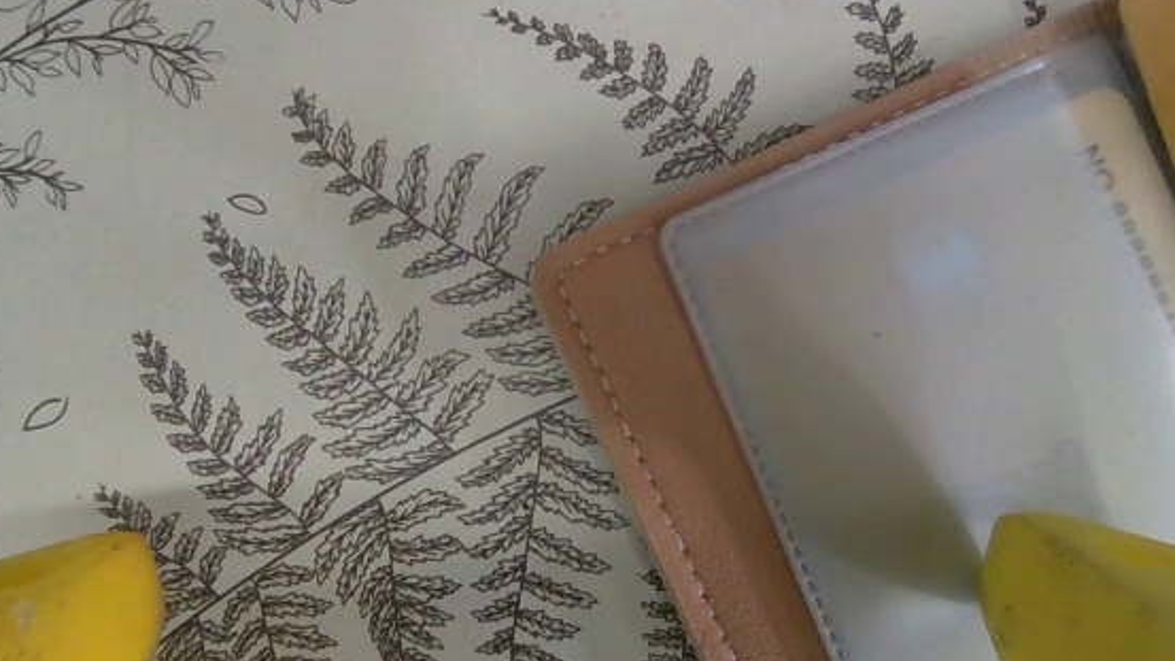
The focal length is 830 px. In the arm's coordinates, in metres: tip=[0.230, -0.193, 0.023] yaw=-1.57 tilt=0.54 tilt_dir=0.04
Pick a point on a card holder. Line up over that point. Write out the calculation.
Card holder: at (840, 358)
Spot straight below the gripper: (571, 541)
Offset right in the picture: about 0.034 m
Offset up in the picture: about 0.022 m
Picture right, in the arm's axes = (cos(yaw), sin(yaw)) = (cos(-1.57), sin(-1.57)) = (0.001, -1.000)
Picture up, in the arm's axes = (-sin(yaw), cos(yaw)) = (1.000, 0.001)
Move = offset right * picture right + offset up * picture up = 0.034 * (0.001, -1.000) + 0.022 * (1.000, 0.001) = (0.022, -0.034) m
Goal = tip + move = (0.230, -0.193) + (0.022, -0.034) = (0.252, -0.227) m
Length of the move = sqrt(0.022^2 + (-0.034)^2) = 0.040 m
Lined up already (within 0.02 m)? 0.040 >= 0.02, so no
